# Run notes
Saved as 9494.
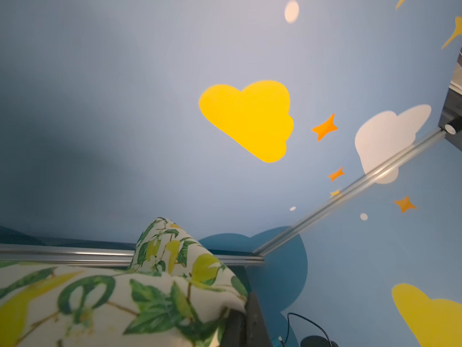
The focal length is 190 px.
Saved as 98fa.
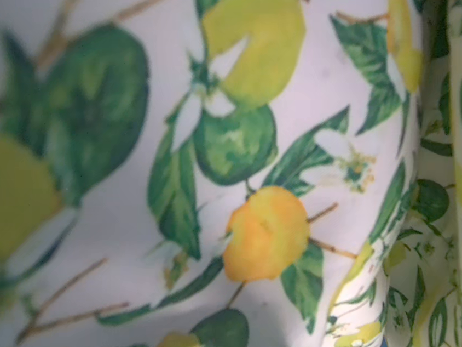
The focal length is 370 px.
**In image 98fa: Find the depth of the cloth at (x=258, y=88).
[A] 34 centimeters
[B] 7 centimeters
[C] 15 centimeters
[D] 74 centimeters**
B

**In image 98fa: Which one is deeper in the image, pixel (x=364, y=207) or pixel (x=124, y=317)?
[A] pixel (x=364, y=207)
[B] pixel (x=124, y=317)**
A

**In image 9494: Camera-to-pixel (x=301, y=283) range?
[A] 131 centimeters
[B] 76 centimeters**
B

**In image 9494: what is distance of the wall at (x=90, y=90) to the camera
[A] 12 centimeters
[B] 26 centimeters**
B

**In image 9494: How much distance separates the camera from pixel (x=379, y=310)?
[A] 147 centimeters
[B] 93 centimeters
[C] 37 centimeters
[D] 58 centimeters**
D

